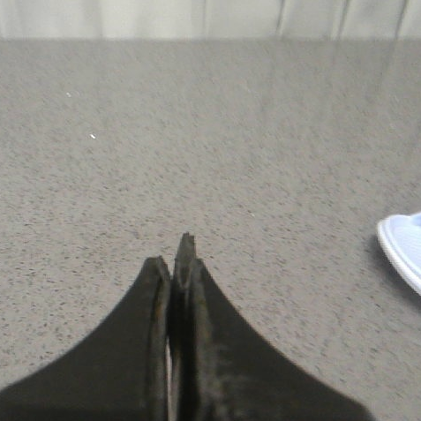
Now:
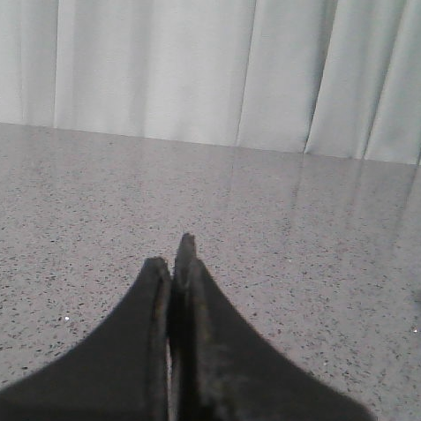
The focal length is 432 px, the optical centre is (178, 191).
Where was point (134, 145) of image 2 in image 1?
[94, 55]
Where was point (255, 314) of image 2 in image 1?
hidden
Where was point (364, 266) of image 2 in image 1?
[322, 211]
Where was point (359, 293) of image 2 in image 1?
[314, 248]
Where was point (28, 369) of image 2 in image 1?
hidden
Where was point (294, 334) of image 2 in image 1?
[252, 309]
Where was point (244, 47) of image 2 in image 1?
out of view
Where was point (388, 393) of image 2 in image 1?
[327, 364]
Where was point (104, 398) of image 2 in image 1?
on the gripper
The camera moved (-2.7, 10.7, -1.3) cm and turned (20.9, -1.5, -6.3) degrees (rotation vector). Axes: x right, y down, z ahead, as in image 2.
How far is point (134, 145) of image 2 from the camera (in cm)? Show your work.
In image 1: (94, 55)
Lens distortion: small
Corrected for the turn = (94, 55) rotated by (-20.9, 1.5, 6.3) degrees = (116, 210)
Disparity in y = 210 - 145 = 65 px
Pixels from centre = 210 - 191 = 19 px
Depth = (focal length * move down - pixels from centre * move ahead) / disparity = (432 * 10.7 - 19 * (-1.3)) / 65 = (4622.4 - (-24.7)) / 65 = 4647.1 / 65 = 71.5 cm
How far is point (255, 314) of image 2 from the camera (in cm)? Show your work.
In image 1: hidden, so can't triangulate
Depth ≈ 28.9 cm
